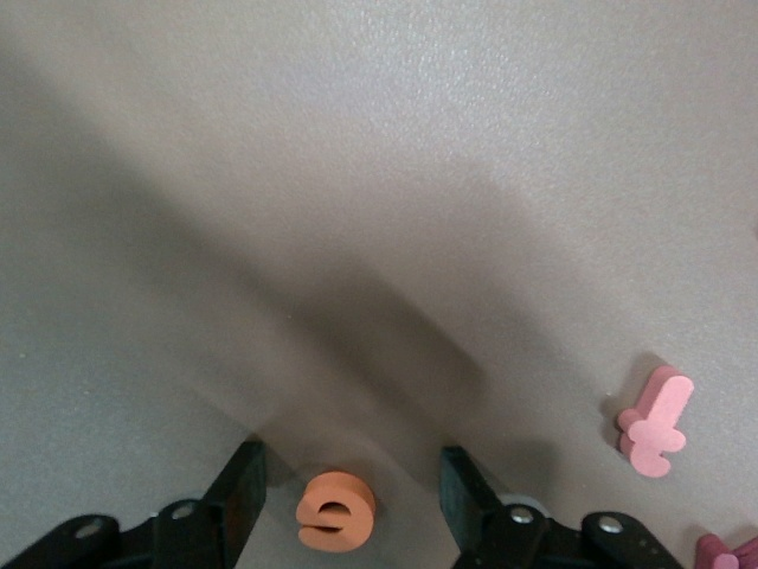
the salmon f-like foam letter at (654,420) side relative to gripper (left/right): right
